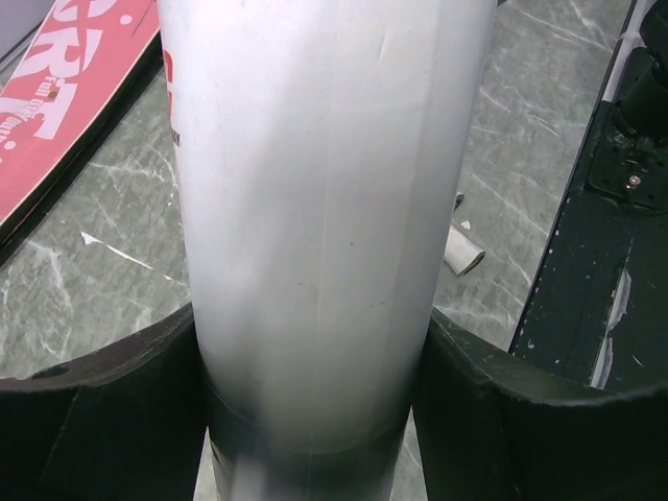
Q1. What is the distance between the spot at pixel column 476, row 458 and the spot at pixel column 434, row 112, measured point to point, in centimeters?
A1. Around 6.2 centimeters.

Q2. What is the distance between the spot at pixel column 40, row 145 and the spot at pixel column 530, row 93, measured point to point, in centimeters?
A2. Around 55.7 centimeters.

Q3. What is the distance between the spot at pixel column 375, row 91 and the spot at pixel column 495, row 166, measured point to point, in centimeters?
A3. Around 38.9 centimeters.

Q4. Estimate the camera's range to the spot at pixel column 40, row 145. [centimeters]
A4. Somewhere near 46.4 centimeters.

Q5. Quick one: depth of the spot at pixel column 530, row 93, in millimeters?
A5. 447 millimeters from the camera.

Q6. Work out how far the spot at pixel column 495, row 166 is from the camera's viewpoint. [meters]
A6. I'd say 0.413 meters.

